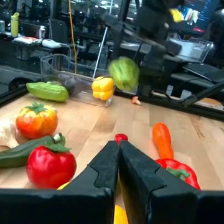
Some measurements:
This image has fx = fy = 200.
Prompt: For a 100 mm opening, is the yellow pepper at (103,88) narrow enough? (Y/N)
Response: Y

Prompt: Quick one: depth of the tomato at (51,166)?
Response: 279 mm

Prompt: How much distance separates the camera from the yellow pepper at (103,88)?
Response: 621 mm

